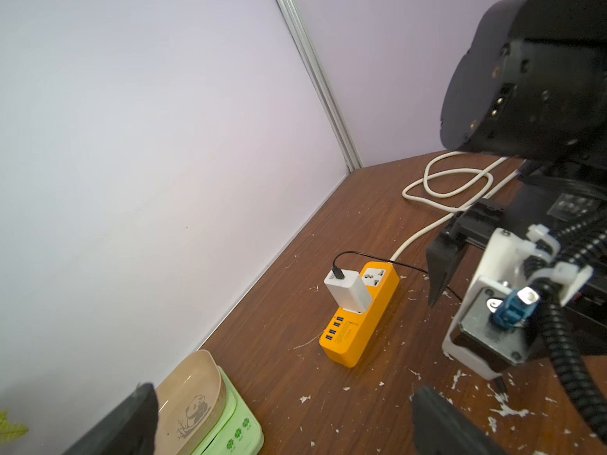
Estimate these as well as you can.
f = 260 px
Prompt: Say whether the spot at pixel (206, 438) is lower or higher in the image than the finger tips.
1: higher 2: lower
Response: 2

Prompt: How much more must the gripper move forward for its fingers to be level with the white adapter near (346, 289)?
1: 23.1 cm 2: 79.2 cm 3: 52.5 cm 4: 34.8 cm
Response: 1

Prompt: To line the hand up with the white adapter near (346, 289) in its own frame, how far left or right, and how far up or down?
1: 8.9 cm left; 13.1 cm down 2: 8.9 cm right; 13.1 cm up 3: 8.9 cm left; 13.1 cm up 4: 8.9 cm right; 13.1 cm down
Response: 4

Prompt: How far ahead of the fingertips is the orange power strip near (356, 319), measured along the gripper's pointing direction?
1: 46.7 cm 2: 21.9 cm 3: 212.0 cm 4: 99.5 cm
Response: 2

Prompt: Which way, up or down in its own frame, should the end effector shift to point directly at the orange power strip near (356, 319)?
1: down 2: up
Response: 1

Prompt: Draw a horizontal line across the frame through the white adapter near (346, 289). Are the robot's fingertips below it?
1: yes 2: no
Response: 1

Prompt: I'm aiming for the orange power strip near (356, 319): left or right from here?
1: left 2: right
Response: 2

